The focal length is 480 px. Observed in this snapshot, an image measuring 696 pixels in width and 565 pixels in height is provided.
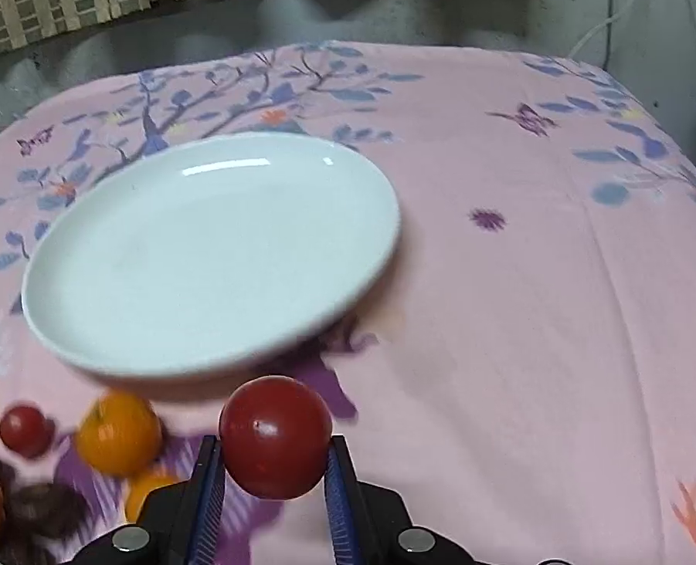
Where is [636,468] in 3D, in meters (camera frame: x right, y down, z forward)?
(0.140, 0.081, 0.183)

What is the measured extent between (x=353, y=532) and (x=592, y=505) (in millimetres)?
156

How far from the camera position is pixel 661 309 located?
24.6cm

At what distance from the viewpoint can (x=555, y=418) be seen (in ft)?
0.684

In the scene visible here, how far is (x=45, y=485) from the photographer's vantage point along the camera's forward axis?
175mm

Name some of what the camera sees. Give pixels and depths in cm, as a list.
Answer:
- red tomato (275, 449): 10.9 cm

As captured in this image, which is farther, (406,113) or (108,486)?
(406,113)

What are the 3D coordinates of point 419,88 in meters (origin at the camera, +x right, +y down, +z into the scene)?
(0.087, -0.223, 0.512)

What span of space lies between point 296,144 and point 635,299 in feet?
0.907

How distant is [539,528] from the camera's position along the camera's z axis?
17.1 cm

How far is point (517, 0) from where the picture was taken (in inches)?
34.74

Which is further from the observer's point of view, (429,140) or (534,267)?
(429,140)

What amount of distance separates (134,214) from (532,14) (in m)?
0.980

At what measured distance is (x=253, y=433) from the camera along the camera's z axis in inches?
4.33

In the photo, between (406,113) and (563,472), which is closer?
(563,472)

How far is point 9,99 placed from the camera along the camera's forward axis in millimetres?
1044

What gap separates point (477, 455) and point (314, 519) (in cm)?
7.8

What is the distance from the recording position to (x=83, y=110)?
571mm
